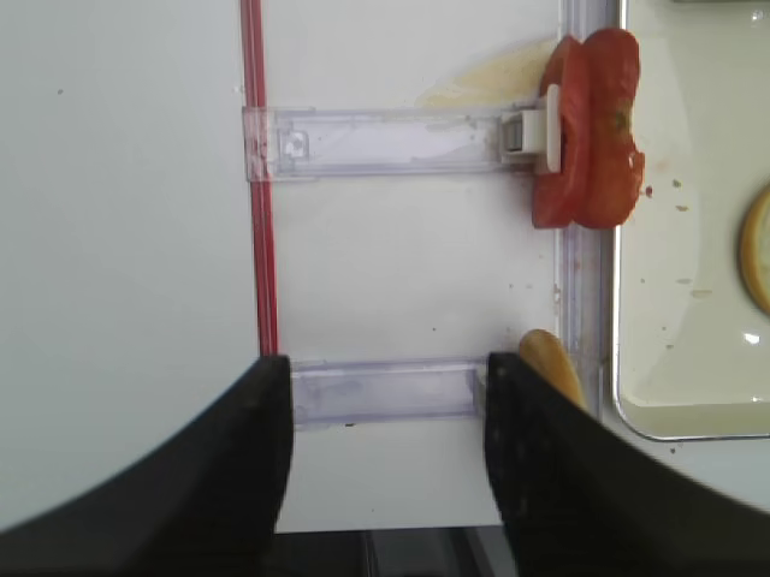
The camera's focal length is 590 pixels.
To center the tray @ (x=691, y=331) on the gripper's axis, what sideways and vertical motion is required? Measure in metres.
0.171 m to the right; 0.087 m down
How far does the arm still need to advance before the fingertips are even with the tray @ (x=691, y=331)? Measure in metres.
Around 0.190 m
